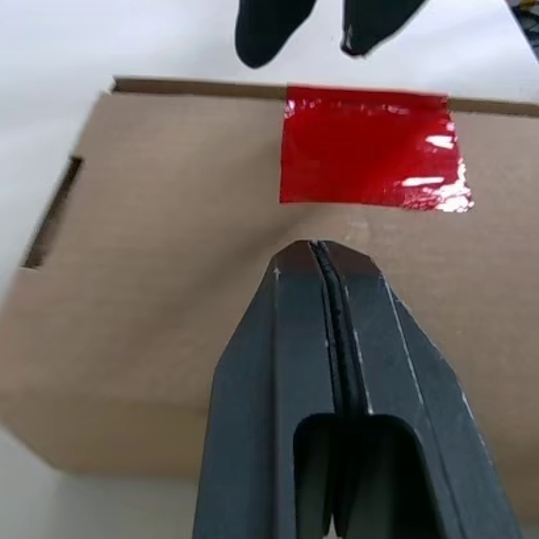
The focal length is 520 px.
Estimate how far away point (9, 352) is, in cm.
9.5
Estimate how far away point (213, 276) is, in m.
0.105
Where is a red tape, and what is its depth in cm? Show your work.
Location: (358, 145)
Edges: (283, 144), (459, 153)
Apparent span = sqrt((459 - 283)^2 + (153 - 144)^2) = 176 px
Actual span: about 4.4 cm
Depth = focal length * actual span / apparent span = 520 * 4.4 / 176 = 13.0 cm
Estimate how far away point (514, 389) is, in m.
0.091
